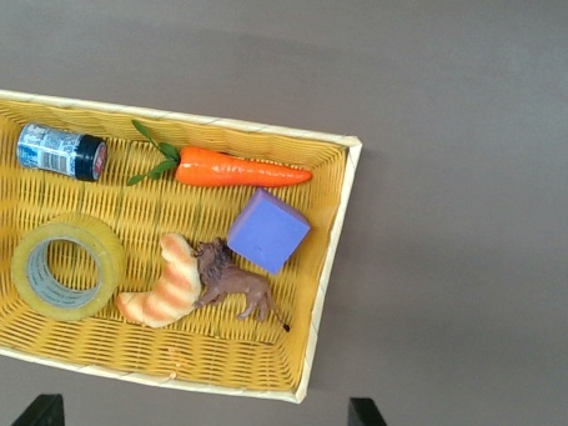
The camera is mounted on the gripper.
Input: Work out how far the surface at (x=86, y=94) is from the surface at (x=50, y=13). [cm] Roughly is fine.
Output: 9 cm
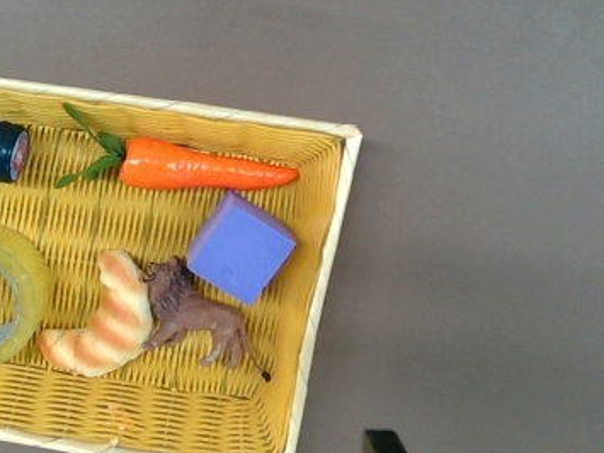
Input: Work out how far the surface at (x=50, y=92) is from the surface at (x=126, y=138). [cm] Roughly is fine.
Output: 8 cm
